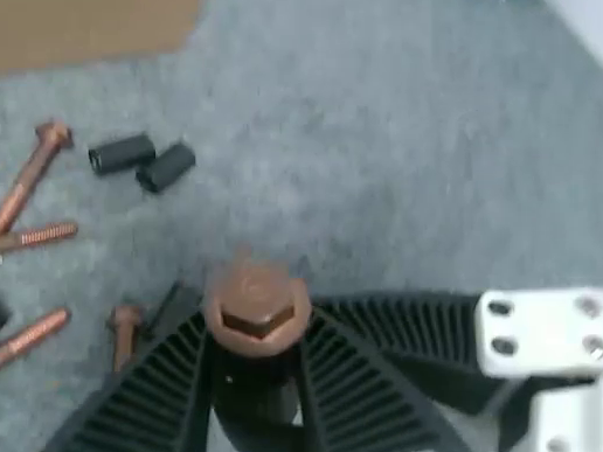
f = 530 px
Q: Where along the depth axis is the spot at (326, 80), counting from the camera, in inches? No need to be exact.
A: about 16 in
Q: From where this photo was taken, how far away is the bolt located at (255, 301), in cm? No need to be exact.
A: about 11 cm
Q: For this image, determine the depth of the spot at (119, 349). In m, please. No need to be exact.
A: about 0.25 m
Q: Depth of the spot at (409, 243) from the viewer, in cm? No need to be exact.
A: about 37 cm
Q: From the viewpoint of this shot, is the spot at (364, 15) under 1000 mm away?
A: yes
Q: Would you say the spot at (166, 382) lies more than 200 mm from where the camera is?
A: no
